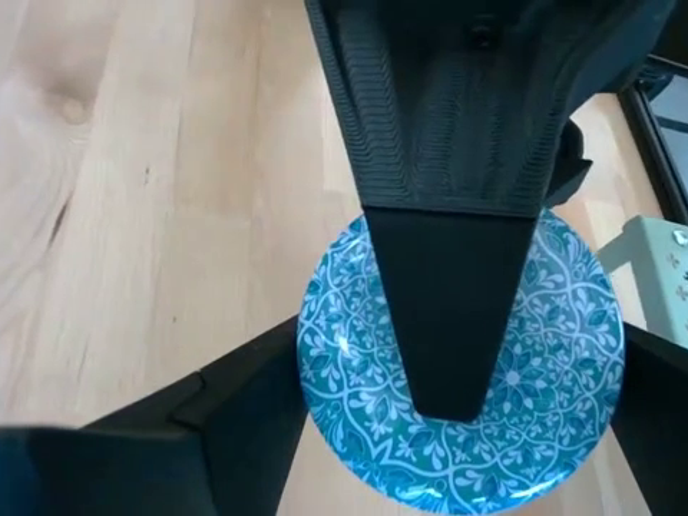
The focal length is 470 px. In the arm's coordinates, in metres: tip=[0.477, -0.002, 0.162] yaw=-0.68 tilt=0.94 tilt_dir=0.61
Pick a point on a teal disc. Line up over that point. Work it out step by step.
Teal disc: pixel (568, 310)
Where the gripper would land: (321, 440)
Gap right in the image ≈ 0.011 m
Gap up in the image ≈ -0.003 m
Image right, in the arm's axes = (cos(yaw), sin(yaw)) = (cos(-0.68), sin(-0.68)) = (0.778, -0.629)
Image up, in the arm's axes = (-sin(yaw), cos(yaw)) = (0.629, 0.778)
Move = gap right × image right + gap up × image up = 0.011 × (0.778, -0.629) + (-0.003) × (0.629, 0.778) = (0.007, -0.009) m
Target = tip + move = (0.477, -0.002) + (0.007, -0.009) = (0.484, -0.011) m
Distance to move = √(0.007² + (-0.009)²) = 0.011 m
Already lined up (within 0.02 m)? 0.011 < 0.02, so yes
